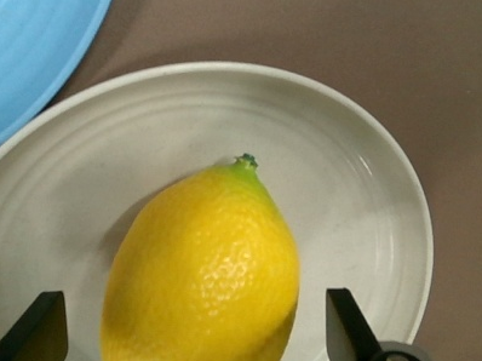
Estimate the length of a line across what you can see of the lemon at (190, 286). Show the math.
Actual size: about 6.1 cm
Opposite edges: (107, 286), (299, 286)
Apparent size = 299 - 107 = 192 px
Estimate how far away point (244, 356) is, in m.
0.134
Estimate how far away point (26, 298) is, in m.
0.174
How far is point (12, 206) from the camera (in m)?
0.161
